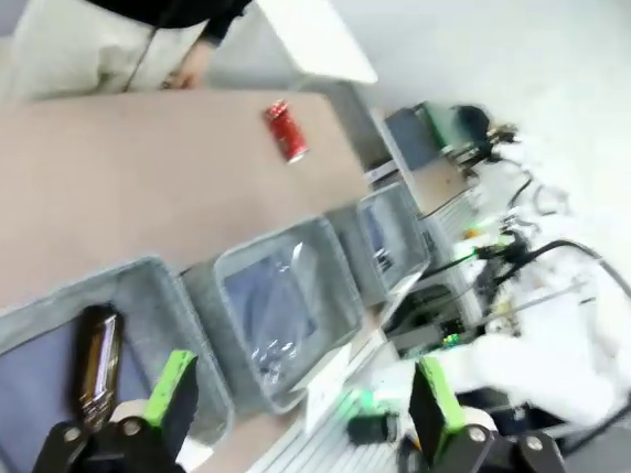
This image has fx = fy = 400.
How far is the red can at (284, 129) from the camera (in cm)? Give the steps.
Real span ≈ 12.7 cm
Edges: (272, 106), (299, 158)
Apparent span = √((299 − 272)² + (158 − 106)²) = 59 px
Distance from the camera = focal length × real span / apparent span = 400 × 12.7 / 59 = 86.1 cm
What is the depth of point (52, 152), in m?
0.476
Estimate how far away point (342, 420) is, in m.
0.907
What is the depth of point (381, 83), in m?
3.306
